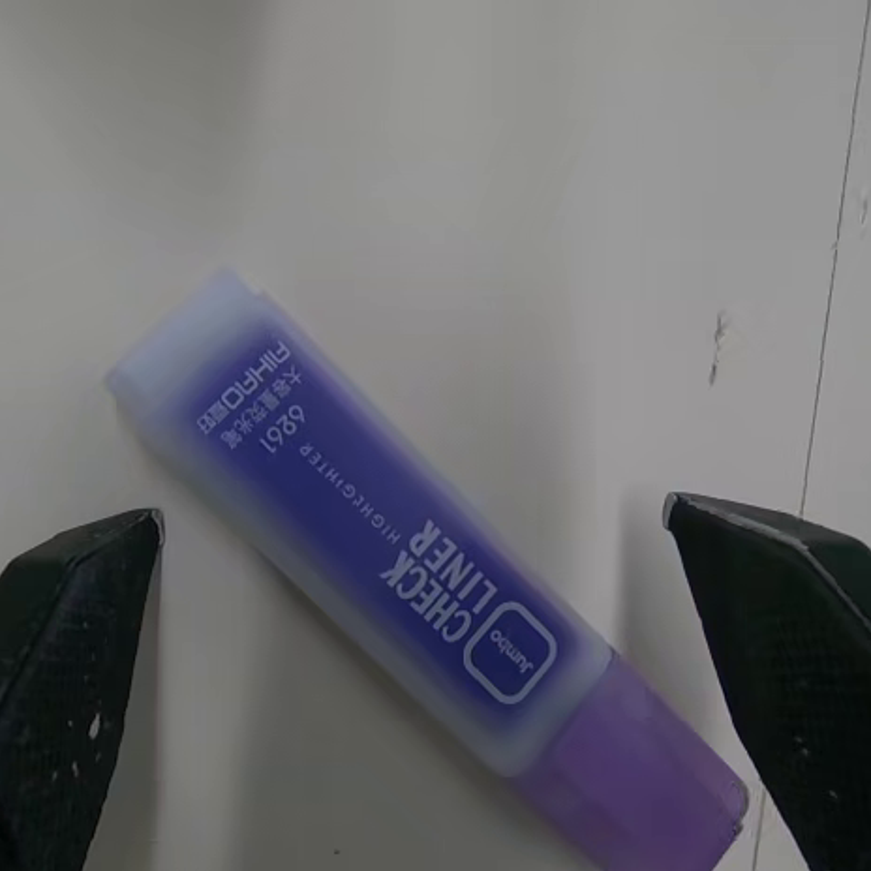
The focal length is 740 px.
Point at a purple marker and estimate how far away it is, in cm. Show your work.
Position in the image: (412, 612)
Endpoints: (374, 658), (494, 540)
Size in pixels = √((494 − 374)² + (658 − 540)²) = 168 px
True size ≈ 2.4 cm
Depth = focal length × true size ÷ size in pixels = 740 × 2.4 ÷ 168 = 10.6 cm
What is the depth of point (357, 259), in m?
0.118
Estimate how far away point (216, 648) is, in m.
0.109
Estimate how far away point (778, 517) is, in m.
0.084
